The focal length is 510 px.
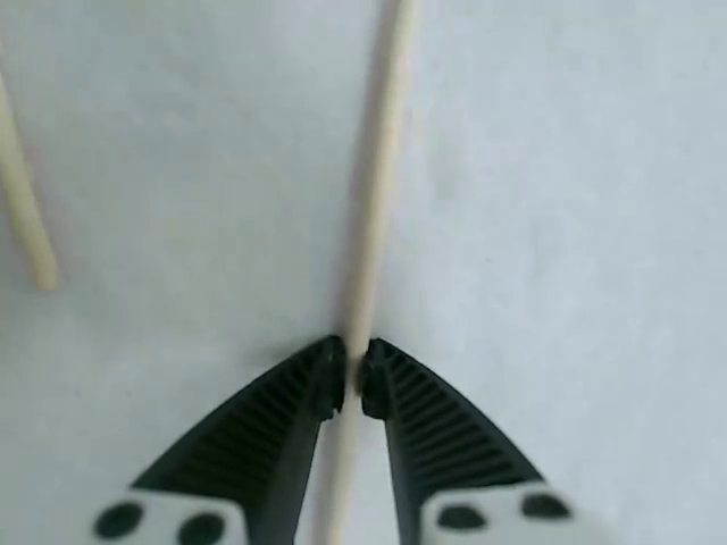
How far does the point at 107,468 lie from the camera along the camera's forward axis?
0.147 meters

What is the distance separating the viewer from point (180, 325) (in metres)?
0.132

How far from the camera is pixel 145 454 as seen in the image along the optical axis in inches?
5.73

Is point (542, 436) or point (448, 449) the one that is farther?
point (542, 436)

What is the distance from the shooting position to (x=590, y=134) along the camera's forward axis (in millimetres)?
127

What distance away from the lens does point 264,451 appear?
91 millimetres

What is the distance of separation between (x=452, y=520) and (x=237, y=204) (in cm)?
8.0

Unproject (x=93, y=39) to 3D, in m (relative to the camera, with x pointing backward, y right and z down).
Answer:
(-0.106, -0.054, -0.046)

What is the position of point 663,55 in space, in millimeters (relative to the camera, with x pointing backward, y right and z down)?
(-122, 72, -49)

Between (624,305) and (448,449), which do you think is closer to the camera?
(448,449)

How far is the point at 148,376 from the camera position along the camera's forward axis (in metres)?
0.137

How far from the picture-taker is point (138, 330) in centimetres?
13.2

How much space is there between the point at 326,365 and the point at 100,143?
70mm

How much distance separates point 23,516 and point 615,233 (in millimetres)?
187

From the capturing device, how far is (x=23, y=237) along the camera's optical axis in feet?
0.398

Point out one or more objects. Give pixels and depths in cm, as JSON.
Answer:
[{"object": "chopstick", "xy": [381, 170], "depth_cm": 12.1}]

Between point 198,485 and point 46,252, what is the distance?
0.242 feet
